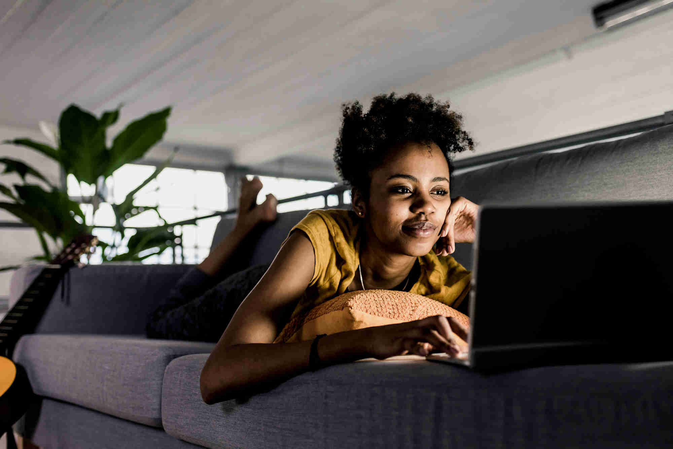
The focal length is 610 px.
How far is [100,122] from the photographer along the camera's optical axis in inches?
119

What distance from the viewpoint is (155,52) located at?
5.64 metres

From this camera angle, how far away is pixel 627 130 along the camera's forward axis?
1407mm

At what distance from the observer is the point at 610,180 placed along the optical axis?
116 centimetres

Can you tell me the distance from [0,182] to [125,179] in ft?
5.36

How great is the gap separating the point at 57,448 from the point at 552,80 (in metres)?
5.87

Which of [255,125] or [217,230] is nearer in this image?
[217,230]

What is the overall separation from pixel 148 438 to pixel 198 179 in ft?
27.3

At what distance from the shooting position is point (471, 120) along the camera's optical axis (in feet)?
24.1

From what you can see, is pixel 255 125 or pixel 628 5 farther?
pixel 255 125

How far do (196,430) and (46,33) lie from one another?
5.05 meters

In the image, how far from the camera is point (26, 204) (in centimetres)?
288

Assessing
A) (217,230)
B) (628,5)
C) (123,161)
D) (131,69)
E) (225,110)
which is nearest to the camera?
(217,230)

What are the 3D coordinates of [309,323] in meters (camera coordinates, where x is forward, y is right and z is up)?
(0.96, -0.04, -0.16)

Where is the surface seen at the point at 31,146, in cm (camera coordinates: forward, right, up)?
(312, -156, 40)

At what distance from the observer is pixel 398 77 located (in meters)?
6.46

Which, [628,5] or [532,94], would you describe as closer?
[628,5]

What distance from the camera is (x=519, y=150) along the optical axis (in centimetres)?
169

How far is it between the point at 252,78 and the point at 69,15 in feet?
6.70

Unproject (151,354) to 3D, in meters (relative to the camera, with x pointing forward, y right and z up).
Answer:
(1.36, -0.41, -0.29)

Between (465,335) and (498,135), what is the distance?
281 inches

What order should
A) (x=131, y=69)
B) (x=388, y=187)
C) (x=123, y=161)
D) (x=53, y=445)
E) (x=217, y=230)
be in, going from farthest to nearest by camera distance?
(x=131, y=69) > (x=123, y=161) > (x=217, y=230) > (x=53, y=445) > (x=388, y=187)

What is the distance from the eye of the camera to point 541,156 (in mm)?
1339
